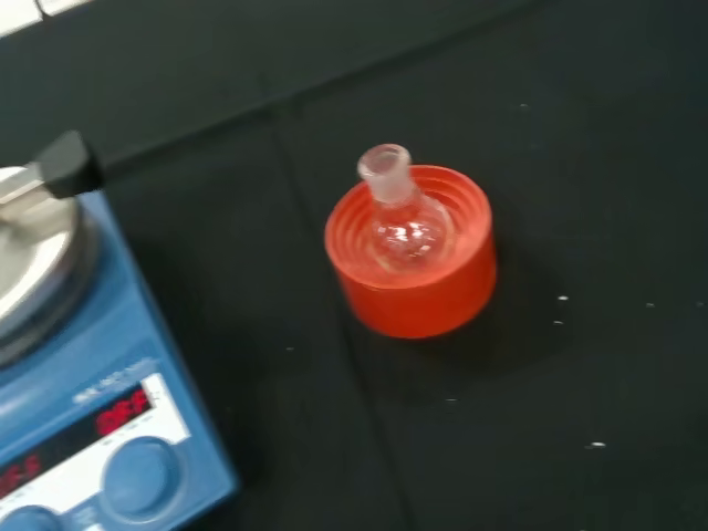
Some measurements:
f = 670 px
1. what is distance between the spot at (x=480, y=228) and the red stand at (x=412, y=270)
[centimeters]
4.4
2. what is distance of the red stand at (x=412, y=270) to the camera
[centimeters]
37.1
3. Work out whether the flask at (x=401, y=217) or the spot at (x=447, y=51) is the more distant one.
spot at (x=447, y=51)
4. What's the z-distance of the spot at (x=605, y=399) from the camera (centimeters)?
34.4
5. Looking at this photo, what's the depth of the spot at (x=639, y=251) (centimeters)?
39.5
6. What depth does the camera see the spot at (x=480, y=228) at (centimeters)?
37.2
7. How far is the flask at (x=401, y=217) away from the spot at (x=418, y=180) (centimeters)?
5.1
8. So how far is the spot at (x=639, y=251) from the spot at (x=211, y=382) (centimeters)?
26.4
